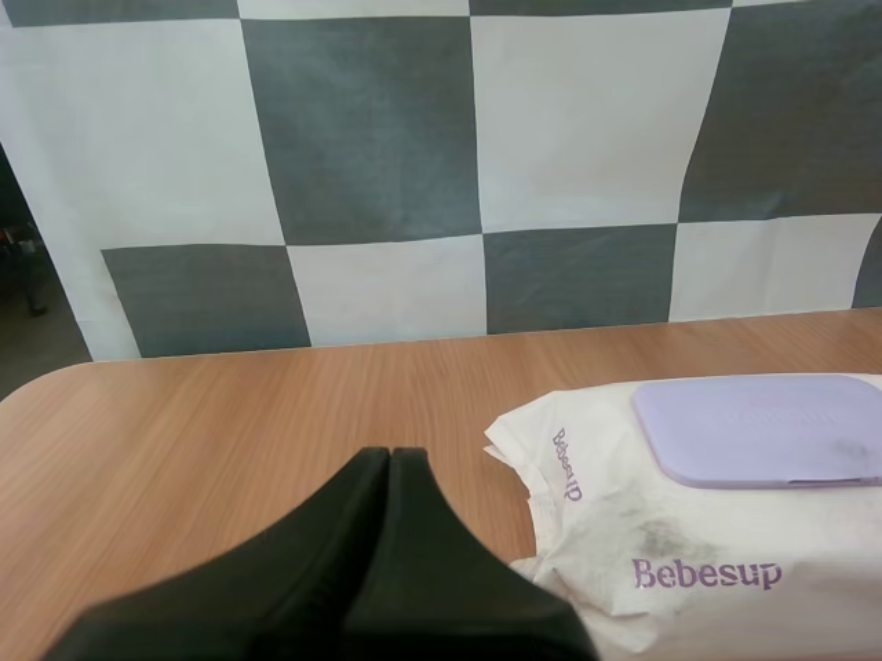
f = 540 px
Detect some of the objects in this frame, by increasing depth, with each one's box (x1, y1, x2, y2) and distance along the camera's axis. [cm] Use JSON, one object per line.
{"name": "white wet wipes pack", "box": [486, 383, 882, 661], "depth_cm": 19.5}
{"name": "black and white checkered sheet", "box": [0, 0, 882, 359], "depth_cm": 39.4}

